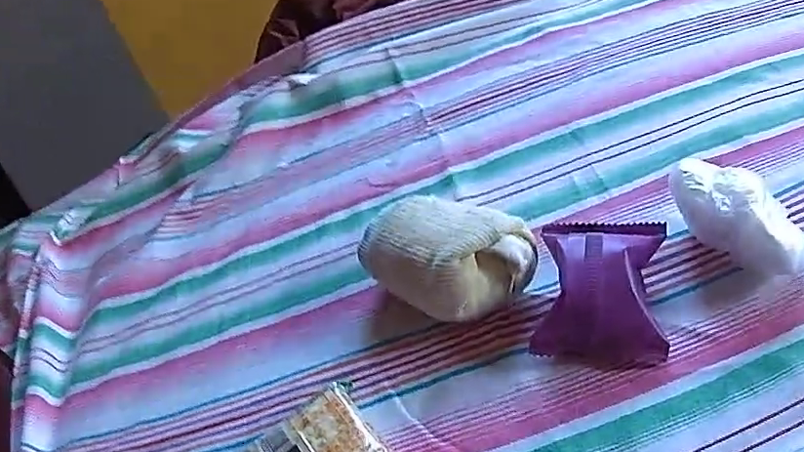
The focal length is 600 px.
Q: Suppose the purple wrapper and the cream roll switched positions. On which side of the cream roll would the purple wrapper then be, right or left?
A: left
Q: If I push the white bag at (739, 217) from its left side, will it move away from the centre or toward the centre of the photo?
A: away from the centre
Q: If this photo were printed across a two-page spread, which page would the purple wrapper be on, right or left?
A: right
